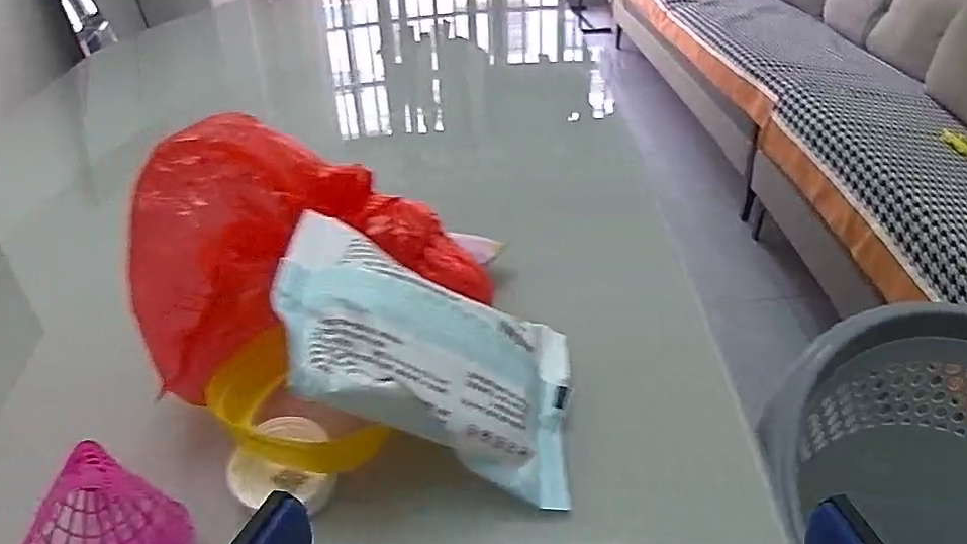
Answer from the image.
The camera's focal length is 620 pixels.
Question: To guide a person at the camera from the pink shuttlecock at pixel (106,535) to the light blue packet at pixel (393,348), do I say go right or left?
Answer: right

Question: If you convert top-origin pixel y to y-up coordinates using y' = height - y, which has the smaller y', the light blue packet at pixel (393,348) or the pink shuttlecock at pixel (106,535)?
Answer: the pink shuttlecock

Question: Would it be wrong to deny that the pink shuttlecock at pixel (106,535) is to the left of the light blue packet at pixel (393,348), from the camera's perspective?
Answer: yes

